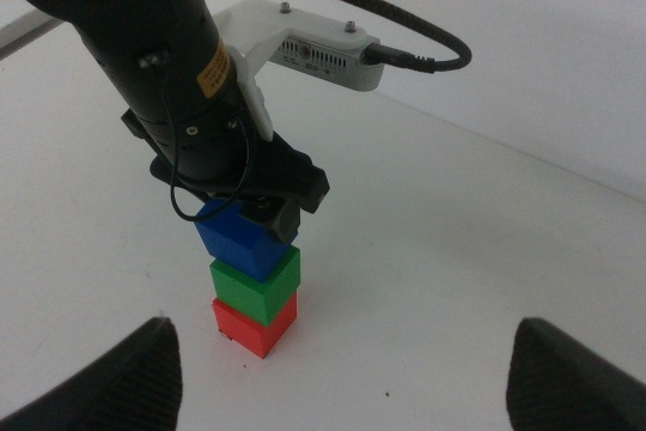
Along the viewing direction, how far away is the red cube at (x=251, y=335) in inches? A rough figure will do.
about 17 inches

